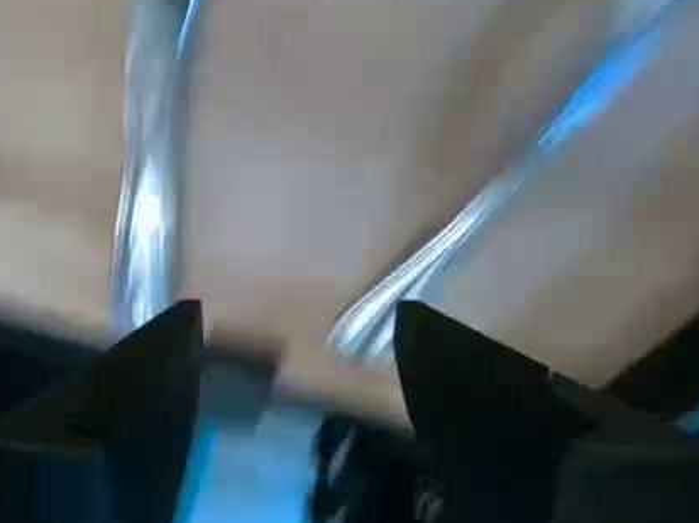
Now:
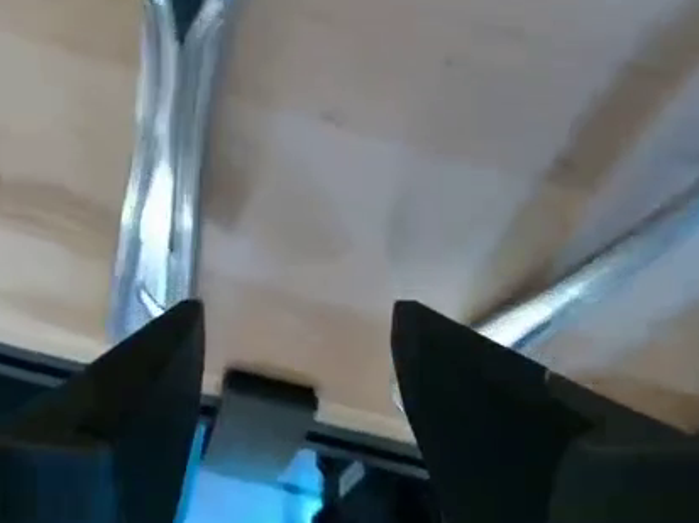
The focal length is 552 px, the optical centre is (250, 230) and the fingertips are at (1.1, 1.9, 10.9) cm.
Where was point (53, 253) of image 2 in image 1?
[68, 242]
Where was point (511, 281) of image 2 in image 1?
[410, 237]
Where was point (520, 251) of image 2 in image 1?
[414, 213]
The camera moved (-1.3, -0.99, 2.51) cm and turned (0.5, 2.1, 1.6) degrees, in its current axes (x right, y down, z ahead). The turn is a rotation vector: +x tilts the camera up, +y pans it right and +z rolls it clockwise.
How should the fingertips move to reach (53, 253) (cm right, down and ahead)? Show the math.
Same point in image 1: (68, 242)
Lens distortion: small
With the camera's turn undone = (68, 242) rotated by (-0.5, -2.1, -1.6) degrees = (46, 252)
Disparity in x = 46 − 53 = -7 px, too small to triangulate
Estimated depth ≈ 13.0 cm
Right of the camera = (x − centre x) × depth ÷ focal length = (53 − 250) × 13.0 ÷ 552 = -4.6 cm
Down from the camera = (y − centre y) × depth ÷ focal length = (253 − 230) × 13.0 ÷ 552 = 0.5 cm
Offset = (right, down, depth) − fingertips = (-4.6, 0.5, 13.0) − (1.1, 1.9, 10.9) = (-5.7, -1.4, 2.1) cm
Between the fingers? no
